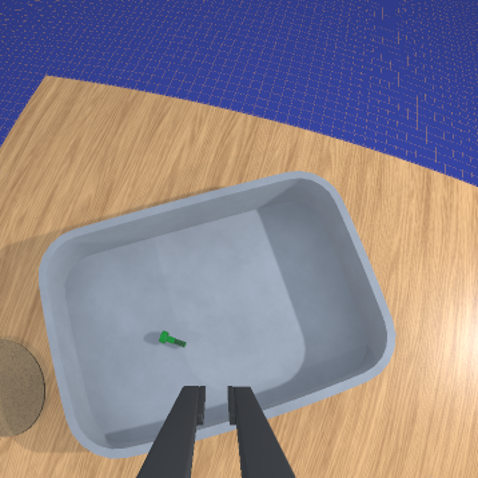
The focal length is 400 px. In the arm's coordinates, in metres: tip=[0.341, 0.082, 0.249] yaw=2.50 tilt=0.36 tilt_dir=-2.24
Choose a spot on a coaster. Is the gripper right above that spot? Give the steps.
Coaster: pixel (3, 387)
Where the gripper would land: (214, 390)
Gap right in the image ≈ -0.203 m
Gap up in the image ≈ -0.013 m
Image right, in the arm's axes = (cos(yaw), sin(yaw)) = (cos(2.50), sin(2.50)) = (-0.801, 0.598)
Image up, in the arm's axes = (-sin(yaw), cos(yaw)) = (-0.598, -0.801)
Move = gap right · image right + gap up · image up = -0.203 · (-0.801, 0.598) + (-0.013) · (-0.598, -0.801) = (0.170, -0.111) m
New position = tip + move = (0.341, 0.082) + (0.170, -0.111) = (0.511, -0.029) m
Distance to move = √(0.170² + (-0.111)²) = 0.203 m
Lined up (within 0.02 m)? 0.203 ≥ 0.02, so no
